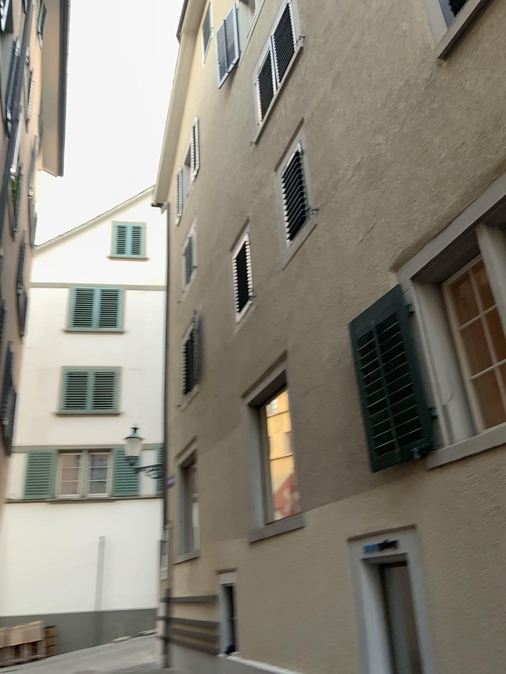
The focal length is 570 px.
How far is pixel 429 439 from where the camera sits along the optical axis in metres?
4.12

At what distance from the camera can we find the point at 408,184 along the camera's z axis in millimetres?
4621

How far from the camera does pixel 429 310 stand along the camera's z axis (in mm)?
4504

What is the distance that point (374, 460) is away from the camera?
4.67 metres

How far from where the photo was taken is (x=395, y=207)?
4.76 meters

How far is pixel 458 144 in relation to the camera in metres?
4.11

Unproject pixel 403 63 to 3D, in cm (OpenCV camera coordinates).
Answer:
(123, -225, 467)

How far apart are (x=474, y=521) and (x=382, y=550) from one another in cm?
117

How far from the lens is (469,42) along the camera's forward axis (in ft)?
13.5

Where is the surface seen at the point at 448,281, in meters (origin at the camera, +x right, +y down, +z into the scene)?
(1.62, -0.45, 4.72)

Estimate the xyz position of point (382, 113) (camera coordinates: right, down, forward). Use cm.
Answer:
(111, -193, 491)

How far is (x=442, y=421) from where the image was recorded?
414 cm

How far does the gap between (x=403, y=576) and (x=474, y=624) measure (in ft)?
2.67

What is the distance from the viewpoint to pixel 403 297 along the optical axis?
15.0 feet
